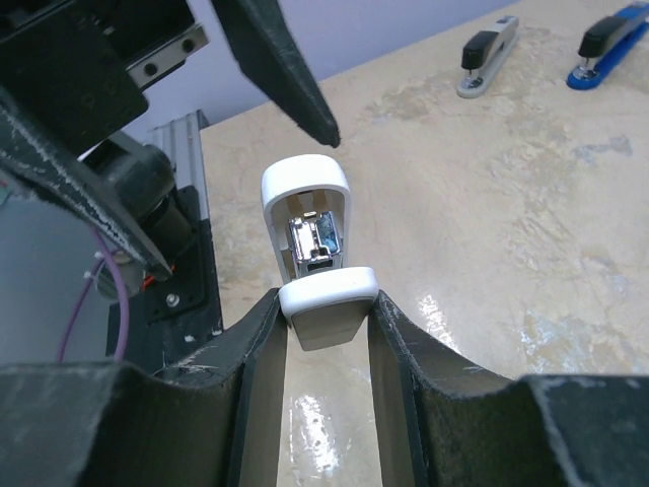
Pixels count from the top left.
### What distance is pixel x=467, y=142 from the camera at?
about 47.2 centimeters

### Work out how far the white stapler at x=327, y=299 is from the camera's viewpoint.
about 10.8 centimeters

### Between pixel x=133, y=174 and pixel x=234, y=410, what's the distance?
about 36.1 centimeters

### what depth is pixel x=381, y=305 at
about 12.1 centimeters

